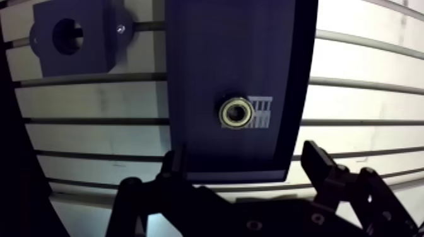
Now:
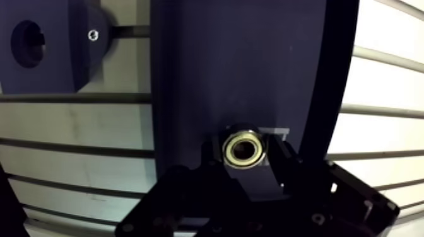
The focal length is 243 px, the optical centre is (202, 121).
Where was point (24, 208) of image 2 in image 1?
[50, 183]
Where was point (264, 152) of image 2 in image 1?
[253, 115]
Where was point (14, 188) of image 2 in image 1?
[41, 164]
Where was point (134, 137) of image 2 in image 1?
[150, 108]
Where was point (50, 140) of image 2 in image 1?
[79, 116]
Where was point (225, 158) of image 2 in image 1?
[222, 120]
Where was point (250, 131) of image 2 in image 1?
[241, 98]
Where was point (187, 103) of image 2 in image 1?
[192, 78]
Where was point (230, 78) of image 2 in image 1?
[224, 58]
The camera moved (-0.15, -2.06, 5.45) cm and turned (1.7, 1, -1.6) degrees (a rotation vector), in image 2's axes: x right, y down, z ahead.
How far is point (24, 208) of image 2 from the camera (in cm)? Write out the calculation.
Same point in image 1: (50, 183)
Lens distortion: too large to triangulate
Depth ~ 24.2 cm
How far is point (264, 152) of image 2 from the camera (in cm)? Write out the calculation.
Same point in image 1: (253, 115)
Lens distortion: small
Corrected for the turn = (253, 115) rotated by (-1.7, -1, 1.6) degrees = (249, 124)
Disparity in y = 124 - 152 = -28 px
Pixels from centre = 124 - 121 = 3 px
Depth = (focal length * move down - pixels from centre * move ahead) / disparity = (243 * (-2.06) - 3 * 5.45) / (-28) = (-500.58 - 16.35) / (-28) = -516.93 / (-28) = 18.5 cm
